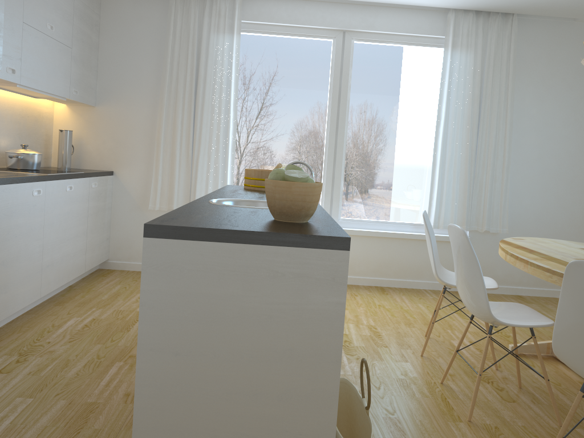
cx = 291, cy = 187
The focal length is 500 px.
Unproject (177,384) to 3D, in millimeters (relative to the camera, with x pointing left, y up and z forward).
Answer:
(337, -580, 1482)

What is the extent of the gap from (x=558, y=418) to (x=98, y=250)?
377 centimetres

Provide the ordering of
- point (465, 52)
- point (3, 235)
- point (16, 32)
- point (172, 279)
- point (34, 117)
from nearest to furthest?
point (172, 279) → point (3, 235) → point (16, 32) → point (34, 117) → point (465, 52)

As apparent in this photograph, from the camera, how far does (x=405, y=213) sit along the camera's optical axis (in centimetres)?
503

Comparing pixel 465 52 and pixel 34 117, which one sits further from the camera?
pixel 465 52

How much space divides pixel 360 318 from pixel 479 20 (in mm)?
3035

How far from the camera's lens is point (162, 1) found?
477 centimetres

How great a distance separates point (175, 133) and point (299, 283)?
3.55m

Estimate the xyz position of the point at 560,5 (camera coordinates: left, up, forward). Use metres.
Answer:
(-2.38, 1.61, 4.47)

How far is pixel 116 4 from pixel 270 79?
1604 millimetres

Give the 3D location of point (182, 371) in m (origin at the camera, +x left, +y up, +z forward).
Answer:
(0.32, -0.54, 1.48)

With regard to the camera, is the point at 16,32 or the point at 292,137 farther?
the point at 292,137

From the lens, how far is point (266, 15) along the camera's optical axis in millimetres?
4802

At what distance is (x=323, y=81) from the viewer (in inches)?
195

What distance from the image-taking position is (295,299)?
1479mm

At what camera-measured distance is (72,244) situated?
3.98m

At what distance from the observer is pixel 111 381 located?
2.52m

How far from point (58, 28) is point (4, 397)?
2764 millimetres

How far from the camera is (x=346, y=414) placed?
199 cm

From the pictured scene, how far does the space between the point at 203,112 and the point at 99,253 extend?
63.2 inches

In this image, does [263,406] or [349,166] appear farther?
[349,166]

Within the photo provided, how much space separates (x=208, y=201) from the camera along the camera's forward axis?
7.58 ft

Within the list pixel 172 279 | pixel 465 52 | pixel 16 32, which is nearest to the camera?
pixel 172 279
